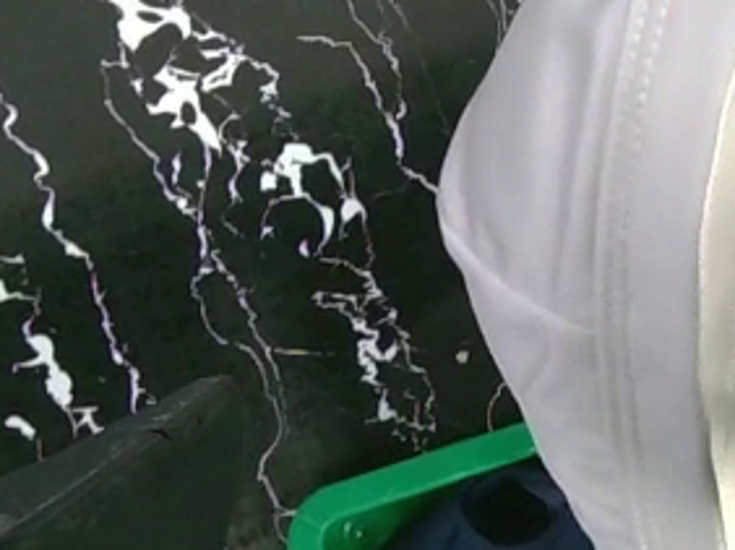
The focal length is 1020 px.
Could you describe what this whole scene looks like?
A pale, off-white piece of fabric with stitched seams fills the right side of the view, above a black surface streaked with jagged white, marble-like veins. At the bottom is a bright green rounded edge with something dark blue beside it, and a dark, blurry shape pokes in at the lower left.
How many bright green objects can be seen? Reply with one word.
One
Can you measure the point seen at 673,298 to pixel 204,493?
6.5 centimeters
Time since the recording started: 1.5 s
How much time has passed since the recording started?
1.5 seconds
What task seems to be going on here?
Possibly handling or sorting fabric items
